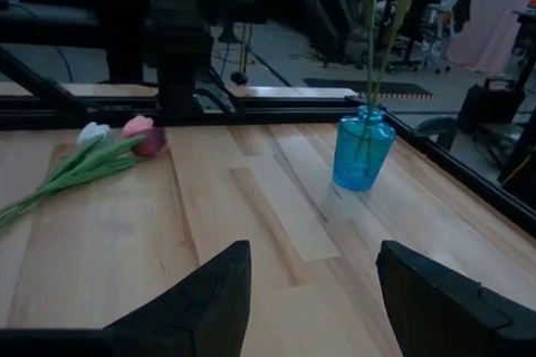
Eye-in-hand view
**Say whether the arm needs to shift left or right to align with the blue vase. Answer in JSON.**
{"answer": "right"}

**Estimate the camera's range to the blue vase. [cm] No need to be exact. Answer in JSON.**
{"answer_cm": 42}

